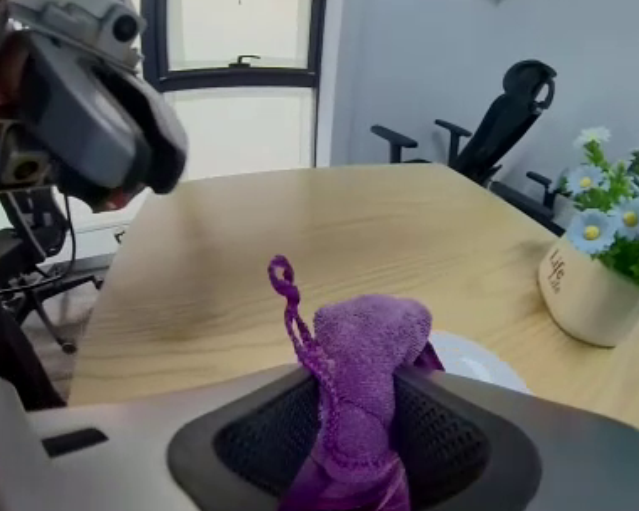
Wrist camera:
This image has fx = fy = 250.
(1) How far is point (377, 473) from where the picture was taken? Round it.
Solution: 8 centimeters
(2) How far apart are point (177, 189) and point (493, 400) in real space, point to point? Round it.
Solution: 48 centimeters
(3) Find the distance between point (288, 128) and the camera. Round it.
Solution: 148 centimeters
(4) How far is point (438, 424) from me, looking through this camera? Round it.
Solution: 6 centimeters
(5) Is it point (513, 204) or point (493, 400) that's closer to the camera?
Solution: Point (493, 400)
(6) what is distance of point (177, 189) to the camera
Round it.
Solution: 41 centimeters
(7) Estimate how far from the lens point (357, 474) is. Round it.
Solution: 8 centimeters
